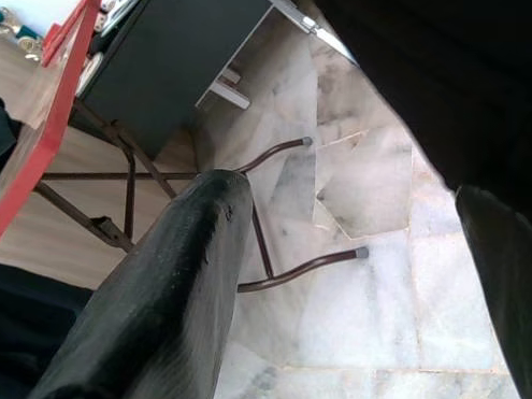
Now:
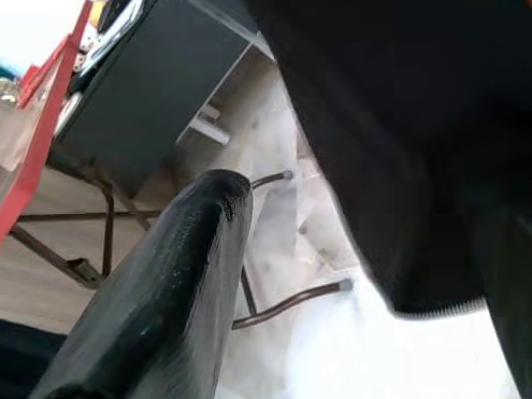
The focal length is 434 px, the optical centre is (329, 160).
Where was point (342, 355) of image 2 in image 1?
[356, 320]
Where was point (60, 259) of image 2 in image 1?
[84, 217]
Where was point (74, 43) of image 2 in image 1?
[95, 2]
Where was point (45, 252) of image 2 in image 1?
[70, 209]
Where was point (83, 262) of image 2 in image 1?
[106, 221]
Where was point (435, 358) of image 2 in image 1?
[449, 328]
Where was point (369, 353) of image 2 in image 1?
[383, 319]
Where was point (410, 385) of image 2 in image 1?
[422, 352]
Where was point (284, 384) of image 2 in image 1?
[299, 345]
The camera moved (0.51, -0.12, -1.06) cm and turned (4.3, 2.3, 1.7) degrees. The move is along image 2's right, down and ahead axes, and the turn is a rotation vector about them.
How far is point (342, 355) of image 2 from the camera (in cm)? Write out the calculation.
In image 1: (356, 320)
Lens distortion: small
Corrected for the turn = (356, 320) rotated by (-4.3, -2.3, -1.7) degrees = (344, 357)
Parallax in x = 344 - 342 = 2 px, too small to triangulate
Depth ≈ 90.9 cm
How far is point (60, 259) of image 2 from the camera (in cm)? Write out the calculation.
In image 1: (84, 217)
Lens distortion: small
Corrected for the turn = (84, 217) rotated by (-4.3, -2.3, -1.7) degrees = (59, 260)
Parallax in x = 59 - 60 = -1 px, too small to triangulate
Depth ≈ 81.0 cm
